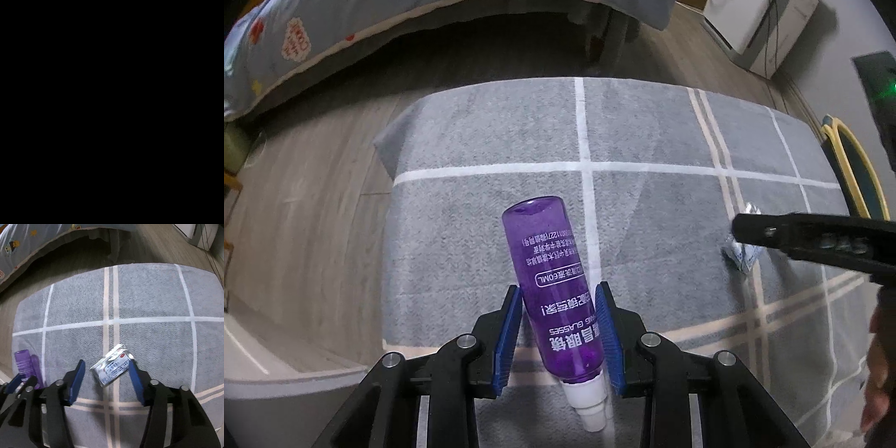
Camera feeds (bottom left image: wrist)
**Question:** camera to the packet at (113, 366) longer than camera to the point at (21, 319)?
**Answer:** nope

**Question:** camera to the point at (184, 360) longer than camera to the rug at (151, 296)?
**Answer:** nope

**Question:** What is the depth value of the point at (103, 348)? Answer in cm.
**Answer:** about 14.4 cm

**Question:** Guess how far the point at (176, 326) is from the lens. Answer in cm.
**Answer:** about 12.9 cm

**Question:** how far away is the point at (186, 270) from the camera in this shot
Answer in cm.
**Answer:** about 13.2 cm

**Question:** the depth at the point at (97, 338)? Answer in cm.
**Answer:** about 14.8 cm

